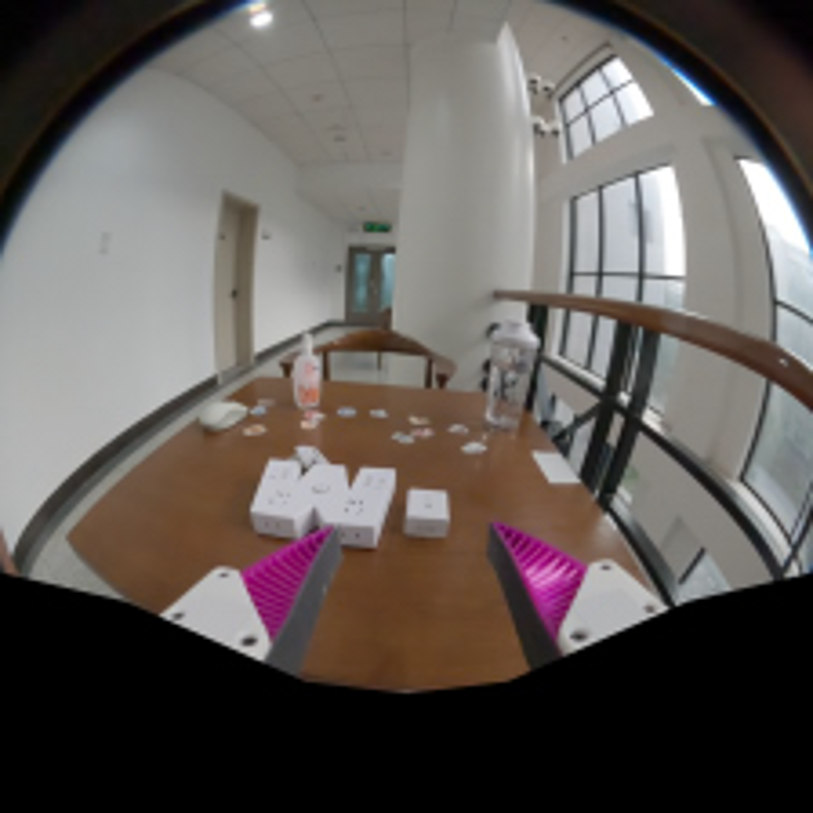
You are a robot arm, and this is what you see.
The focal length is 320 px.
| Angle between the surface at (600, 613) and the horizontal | 20 degrees |
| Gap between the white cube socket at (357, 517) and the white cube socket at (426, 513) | 0.014 m |
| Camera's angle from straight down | 69 degrees |
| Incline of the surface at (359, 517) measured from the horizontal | 3 degrees |
